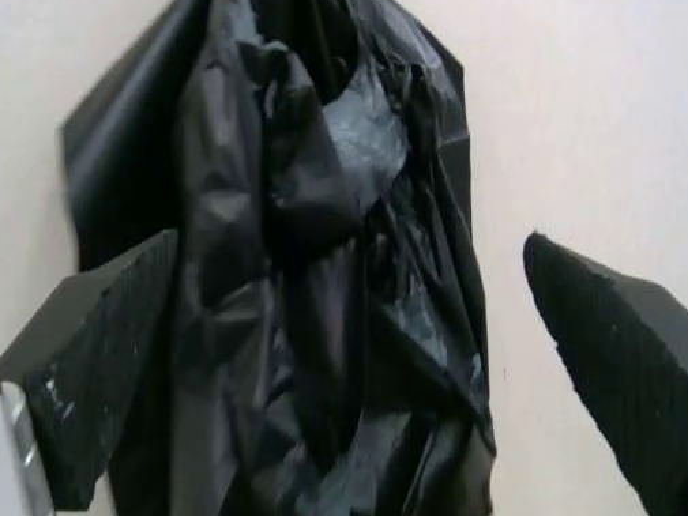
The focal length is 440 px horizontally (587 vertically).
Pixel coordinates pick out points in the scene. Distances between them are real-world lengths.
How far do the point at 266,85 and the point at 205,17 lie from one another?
7.4 cm

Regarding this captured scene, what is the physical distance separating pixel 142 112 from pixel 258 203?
88 millimetres

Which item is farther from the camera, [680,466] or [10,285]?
[10,285]

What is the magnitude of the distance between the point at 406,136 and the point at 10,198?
217 mm

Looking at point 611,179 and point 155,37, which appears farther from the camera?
point 611,179

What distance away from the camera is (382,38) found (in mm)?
251

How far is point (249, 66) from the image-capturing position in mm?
188

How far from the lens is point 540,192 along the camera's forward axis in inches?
17.31

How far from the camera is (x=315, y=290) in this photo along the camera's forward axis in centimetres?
19.5

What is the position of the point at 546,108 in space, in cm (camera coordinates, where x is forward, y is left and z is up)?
(42.5, -18.8, 10.5)

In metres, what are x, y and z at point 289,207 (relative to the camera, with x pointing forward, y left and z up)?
(0.186, 0.024, 0.016)

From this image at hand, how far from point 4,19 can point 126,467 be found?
0.197m

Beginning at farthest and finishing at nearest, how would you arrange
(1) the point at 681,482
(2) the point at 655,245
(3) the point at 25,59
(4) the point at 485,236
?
(2) the point at 655,245, (4) the point at 485,236, (3) the point at 25,59, (1) the point at 681,482

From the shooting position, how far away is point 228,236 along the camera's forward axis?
175 millimetres

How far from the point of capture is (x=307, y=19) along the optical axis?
25.4 cm

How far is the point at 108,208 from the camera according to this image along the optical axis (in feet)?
0.714

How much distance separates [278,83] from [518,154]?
11.60 inches

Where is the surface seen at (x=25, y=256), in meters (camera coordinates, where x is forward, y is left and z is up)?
(0.233, 0.179, 0.000)

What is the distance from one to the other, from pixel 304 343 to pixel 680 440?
13.8cm

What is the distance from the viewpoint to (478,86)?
0.382m

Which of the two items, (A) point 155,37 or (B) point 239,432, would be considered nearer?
(B) point 239,432

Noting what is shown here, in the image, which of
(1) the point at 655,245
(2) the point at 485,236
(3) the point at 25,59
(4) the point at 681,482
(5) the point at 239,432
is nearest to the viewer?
(4) the point at 681,482

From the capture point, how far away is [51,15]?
0.724ft
